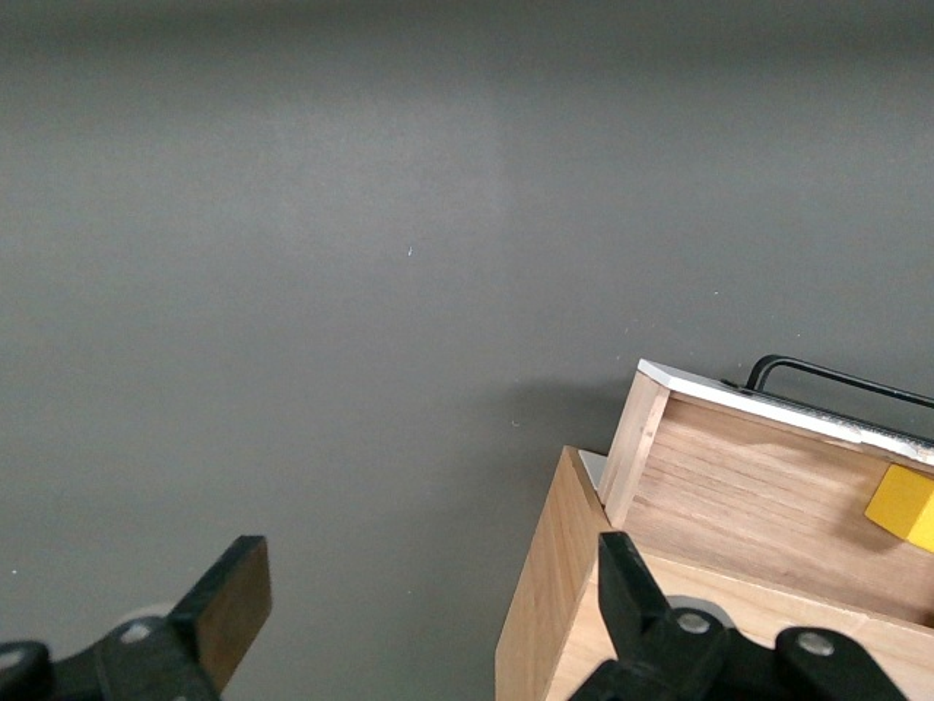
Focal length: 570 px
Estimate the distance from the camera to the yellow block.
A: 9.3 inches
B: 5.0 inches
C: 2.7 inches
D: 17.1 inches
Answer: D
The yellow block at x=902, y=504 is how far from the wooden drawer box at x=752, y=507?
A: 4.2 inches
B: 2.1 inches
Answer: A
